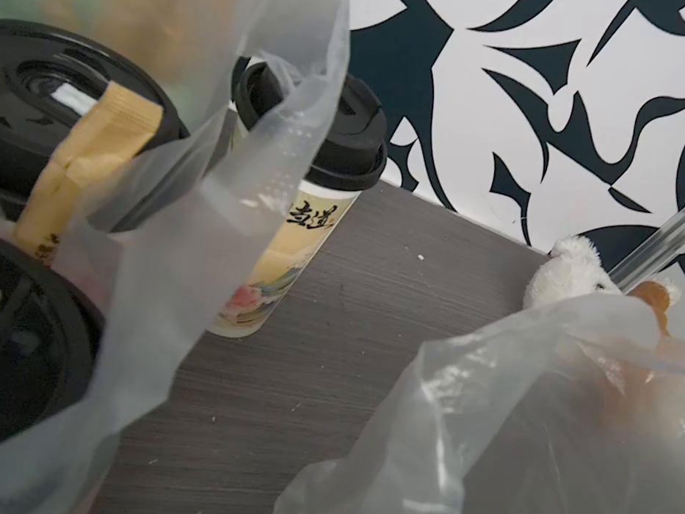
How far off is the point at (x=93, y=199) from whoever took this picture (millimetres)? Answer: 167 millimetres
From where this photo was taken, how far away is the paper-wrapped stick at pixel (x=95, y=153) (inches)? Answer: 6.4 inches
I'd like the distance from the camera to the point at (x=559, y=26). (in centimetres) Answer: 54.3 centimetres
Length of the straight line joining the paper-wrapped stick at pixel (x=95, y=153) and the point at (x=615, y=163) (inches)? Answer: 27.4 inches
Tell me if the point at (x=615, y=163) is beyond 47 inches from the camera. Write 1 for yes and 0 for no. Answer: 0
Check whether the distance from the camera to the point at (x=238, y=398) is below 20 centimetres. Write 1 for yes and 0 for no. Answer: 0
